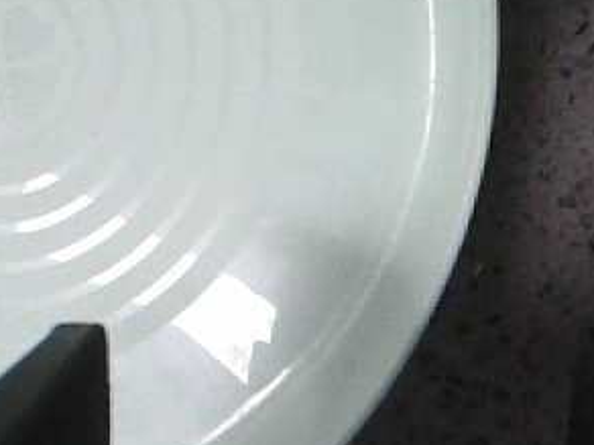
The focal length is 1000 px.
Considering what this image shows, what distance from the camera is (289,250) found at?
0.598 feet

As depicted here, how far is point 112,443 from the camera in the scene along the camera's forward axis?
0.609 feet

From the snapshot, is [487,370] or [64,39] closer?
[487,370]

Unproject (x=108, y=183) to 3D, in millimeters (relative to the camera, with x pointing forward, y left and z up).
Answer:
(192, 36, 7)

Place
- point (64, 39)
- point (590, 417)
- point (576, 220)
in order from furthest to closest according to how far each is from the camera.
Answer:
1. point (64, 39)
2. point (576, 220)
3. point (590, 417)

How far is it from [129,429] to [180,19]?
76 mm

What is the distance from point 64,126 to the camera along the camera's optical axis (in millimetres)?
195

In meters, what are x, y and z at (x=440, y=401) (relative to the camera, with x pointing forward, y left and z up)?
(0.178, -0.025, -0.031)

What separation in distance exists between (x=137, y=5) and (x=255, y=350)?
7.0cm

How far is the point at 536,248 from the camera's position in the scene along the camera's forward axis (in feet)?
0.574

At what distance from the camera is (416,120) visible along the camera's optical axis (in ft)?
0.580

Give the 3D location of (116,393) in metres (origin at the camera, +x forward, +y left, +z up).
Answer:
(0.188, 0.032, -0.031)

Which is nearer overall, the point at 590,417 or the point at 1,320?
the point at 590,417

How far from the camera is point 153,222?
0.622 ft

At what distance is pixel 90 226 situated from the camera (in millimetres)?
193

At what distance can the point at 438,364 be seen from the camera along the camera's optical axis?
17.8 cm

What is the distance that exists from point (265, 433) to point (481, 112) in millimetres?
65

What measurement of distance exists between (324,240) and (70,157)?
0.053 m

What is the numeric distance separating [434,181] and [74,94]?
7.3 cm

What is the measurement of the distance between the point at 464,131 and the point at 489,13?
0.020m

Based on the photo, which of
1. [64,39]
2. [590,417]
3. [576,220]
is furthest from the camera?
[64,39]

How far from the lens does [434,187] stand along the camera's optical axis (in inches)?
6.76

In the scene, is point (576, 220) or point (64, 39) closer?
point (576, 220)
